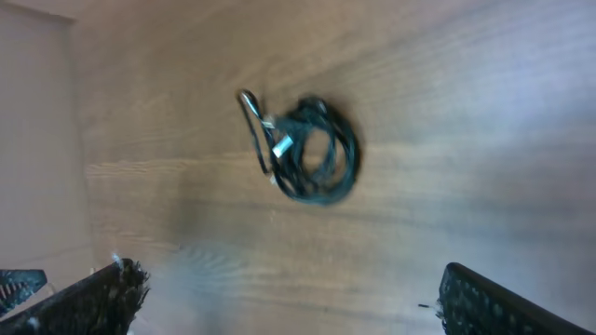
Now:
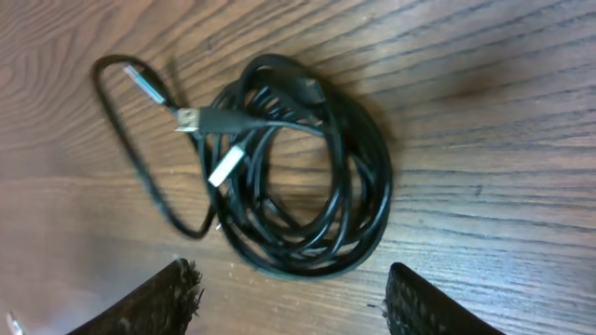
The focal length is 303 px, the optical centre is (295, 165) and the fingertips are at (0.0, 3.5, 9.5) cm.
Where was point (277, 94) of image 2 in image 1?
[310, 112]
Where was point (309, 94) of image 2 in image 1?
[324, 113]
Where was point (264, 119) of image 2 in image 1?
[303, 122]
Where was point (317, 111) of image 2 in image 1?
[324, 116]
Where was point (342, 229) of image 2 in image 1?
[327, 170]
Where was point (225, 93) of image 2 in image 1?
[287, 111]
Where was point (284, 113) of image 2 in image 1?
[312, 119]
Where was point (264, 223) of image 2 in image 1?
[295, 173]
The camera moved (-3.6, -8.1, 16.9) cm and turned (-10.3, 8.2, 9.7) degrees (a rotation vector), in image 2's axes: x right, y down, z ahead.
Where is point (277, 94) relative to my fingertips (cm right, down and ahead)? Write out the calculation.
In image 1: (310, 112)
Lens distortion: small
Corrected for the turn = (310, 112) rotated by (10.3, -8.2, -9.7) degrees = (252, 55)
Shift in y = 55 - 94 = -39 px
Pixels from centre = 55 - 165 = -110 px
Depth = (focal length · move down - pixels from centre · move ahead) / shift = (303 · (-8.1) - (-110) · 16.9) / (-39) = (-2454.3 - (-1859)) / (-39) = -595.3 / (-39) = 15.3 cm
Right of the camera = (x - centre x) · depth / focal length = (277 - 295) · 15.3 / 303 = -0.9 cm
Down from the camera = (y - centre y) · depth / focal length = (94 - 165) · 15.3 / 303 = -3.6 cm
Offset = (right, down, depth) - fingertips = (-0.9, -3.6, 15.3) - (0.0, 3.5, 9.5) = (-0.9, -7.1, 5.8) cm
Between the fingers? no
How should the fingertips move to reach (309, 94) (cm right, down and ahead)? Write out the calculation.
In image 1: (324, 113)
Lens distortion: small
Corrected for the turn = (324, 113) rotated by (10.3, -8.2, -9.7) degrees = (267, 54)
Shift in x = 267 - 309 = -42 px
Pixels from centre = 267 - 295 = -28 px
Depth = (focal length · move right - pixels from centre · move ahead) / shift = (303 · (-3.6) - (-28) · 16.9) / (-42) = (-1090.8 - (-473.2)) / (-42) = -617.6 / (-42) = 14.7 cm
Right of the camera = (x - centre x) · depth / focal length = (309 - 295) · 14.7 / 303 = 0.7 cm
Down from the camera = (y - centre y) · depth / focal length = (94 - 165) · 14.7 / 303 = -3.4 cm
Offset = (right, down, depth) - fingertips = (0.7, -3.4, 14.7) - (0.0, 3.5, 9.5) = (0.7, -6.9, 5.2) cm
Between the fingers? no
